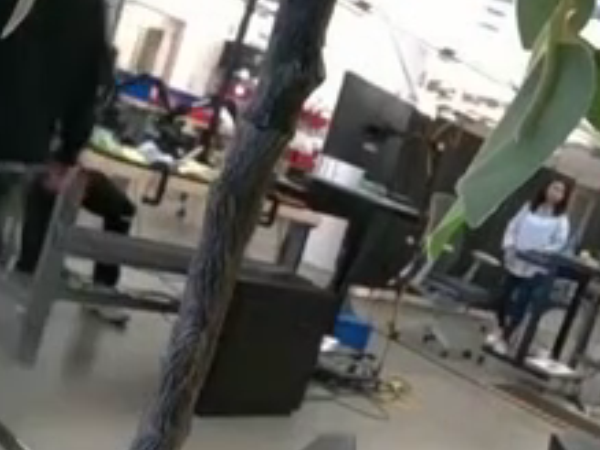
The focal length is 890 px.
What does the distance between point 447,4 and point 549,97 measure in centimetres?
473.7

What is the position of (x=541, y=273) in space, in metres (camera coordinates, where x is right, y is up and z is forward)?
(1.500, -0.296, 5.397)

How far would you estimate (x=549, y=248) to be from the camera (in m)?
5.301

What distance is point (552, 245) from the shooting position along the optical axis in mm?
5309

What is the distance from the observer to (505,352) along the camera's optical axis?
5493 millimetres

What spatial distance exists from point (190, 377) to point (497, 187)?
6.1cm

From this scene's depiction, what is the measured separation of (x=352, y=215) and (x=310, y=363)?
0.658 m

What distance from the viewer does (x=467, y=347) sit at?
5.616 meters

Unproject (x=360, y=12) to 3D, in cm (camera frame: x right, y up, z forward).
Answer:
(32.3, 107.7, 468.0)

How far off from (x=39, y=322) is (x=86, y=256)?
32.3cm

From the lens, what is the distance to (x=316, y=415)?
12.921 feet

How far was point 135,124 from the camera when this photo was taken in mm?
3968

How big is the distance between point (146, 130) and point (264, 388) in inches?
48.12

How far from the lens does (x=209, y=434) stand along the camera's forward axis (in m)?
3.411

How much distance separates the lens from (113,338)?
413.5 cm

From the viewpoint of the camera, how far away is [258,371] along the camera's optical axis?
363.5cm

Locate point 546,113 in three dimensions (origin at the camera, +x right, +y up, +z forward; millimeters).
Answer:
(30, 13, 107)
